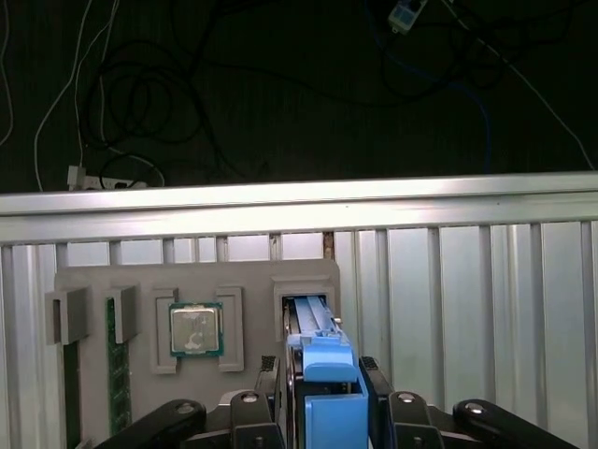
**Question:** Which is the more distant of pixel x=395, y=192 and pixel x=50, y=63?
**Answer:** That would be pixel x=50, y=63.

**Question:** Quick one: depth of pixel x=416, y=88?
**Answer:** It's about 44.4 in away.

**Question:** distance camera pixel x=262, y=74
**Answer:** Pixel x=262, y=74 sits about 44.0 in away.

